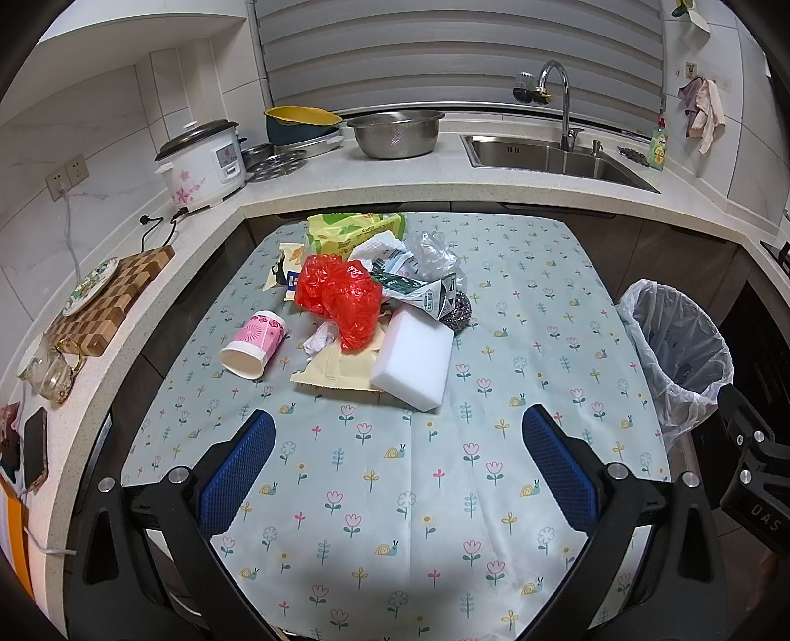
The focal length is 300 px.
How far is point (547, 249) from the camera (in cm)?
48.8
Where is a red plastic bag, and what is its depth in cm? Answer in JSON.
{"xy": [333, 288], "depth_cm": 30.8}
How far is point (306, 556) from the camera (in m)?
0.205
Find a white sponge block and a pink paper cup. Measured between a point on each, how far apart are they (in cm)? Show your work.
White sponge block: pixel (413, 364), depth ≈ 29.1 cm
Pink paper cup: pixel (245, 357), depth ≈ 33.8 cm
Difference across the image ≈ 20.0 cm
Depth difference = 33.8 − 29.1 = 4.7 cm
Total distance = √(difference across the image² + depth difference²) = √(20.0² + 4.7²) = 20.5 cm
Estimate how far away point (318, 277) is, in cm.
33.0
